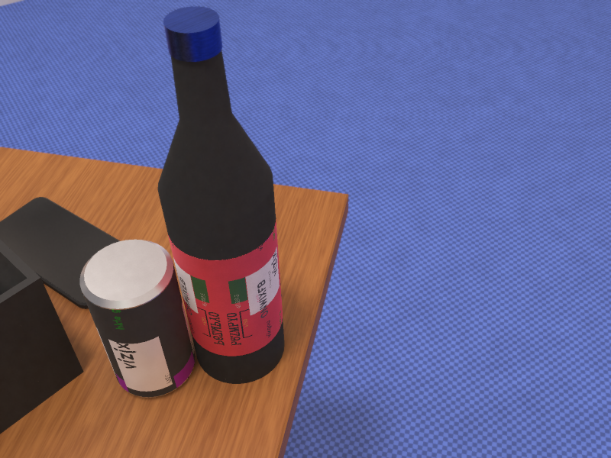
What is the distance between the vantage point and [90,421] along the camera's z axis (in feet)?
1.708

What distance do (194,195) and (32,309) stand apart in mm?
167

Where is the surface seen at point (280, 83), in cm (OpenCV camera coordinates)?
(-8.4, -49.0, 223.3)

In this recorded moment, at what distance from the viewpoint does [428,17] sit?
2.538 m

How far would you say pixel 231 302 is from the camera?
0.468 m

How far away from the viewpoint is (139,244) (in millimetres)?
487

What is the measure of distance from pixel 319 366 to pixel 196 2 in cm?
178.6

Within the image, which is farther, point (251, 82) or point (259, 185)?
point (251, 82)

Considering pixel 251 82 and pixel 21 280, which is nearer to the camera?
pixel 21 280

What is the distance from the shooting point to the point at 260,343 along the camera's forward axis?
515mm

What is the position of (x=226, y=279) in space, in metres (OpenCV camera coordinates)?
(-0.054, 0.035, 0.451)

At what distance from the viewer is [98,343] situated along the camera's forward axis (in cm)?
57.3

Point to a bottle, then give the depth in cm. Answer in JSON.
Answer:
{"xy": [219, 212], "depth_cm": 40.9}

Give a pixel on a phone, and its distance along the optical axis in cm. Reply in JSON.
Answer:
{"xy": [54, 244], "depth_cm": 64.8}

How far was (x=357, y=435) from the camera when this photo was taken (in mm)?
1322

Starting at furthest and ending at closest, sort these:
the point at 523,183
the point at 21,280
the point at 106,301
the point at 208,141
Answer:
1. the point at 523,183
2. the point at 21,280
3. the point at 106,301
4. the point at 208,141

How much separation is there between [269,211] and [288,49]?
80.89 inches

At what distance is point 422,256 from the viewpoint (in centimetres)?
166.2

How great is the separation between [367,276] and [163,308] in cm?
117.5
